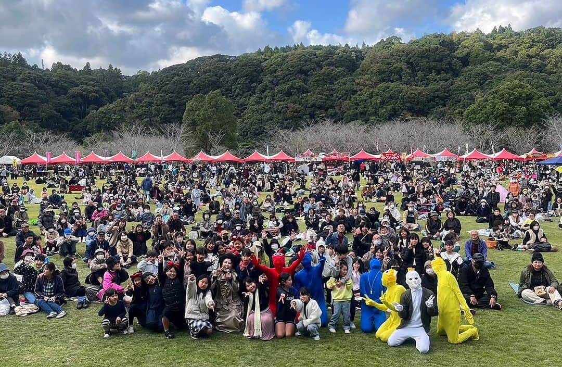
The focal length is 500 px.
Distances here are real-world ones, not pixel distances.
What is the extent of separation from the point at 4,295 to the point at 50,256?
14.1ft

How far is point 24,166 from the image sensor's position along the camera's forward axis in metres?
45.3

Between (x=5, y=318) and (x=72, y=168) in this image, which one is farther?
(x=72, y=168)

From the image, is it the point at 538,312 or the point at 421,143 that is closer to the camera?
the point at 538,312

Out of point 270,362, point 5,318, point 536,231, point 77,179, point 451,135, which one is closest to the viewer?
point 270,362

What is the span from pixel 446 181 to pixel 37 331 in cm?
2360

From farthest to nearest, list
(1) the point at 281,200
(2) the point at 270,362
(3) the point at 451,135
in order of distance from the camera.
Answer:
(3) the point at 451,135 > (1) the point at 281,200 > (2) the point at 270,362

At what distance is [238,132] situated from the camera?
65.4 metres

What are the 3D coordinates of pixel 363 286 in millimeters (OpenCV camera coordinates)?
(1102, 1369, 6609)

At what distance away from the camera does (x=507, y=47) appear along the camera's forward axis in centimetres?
7531

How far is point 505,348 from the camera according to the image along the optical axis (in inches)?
230

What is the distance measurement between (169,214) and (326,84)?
2328 inches

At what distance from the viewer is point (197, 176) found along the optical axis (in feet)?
105

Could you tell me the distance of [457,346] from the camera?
5.91 m

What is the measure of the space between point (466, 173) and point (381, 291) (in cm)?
2825

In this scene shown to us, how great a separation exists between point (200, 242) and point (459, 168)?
99.3ft

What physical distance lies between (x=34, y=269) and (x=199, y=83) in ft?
229

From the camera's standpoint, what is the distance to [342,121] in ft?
218

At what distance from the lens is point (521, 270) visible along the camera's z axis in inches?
388

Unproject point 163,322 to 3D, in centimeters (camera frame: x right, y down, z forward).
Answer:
(-151, 177, 636)

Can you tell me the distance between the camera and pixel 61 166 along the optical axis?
4200 centimetres

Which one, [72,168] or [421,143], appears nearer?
[72,168]

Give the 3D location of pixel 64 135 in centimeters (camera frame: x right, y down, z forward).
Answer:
(-2683, -601, 6175)
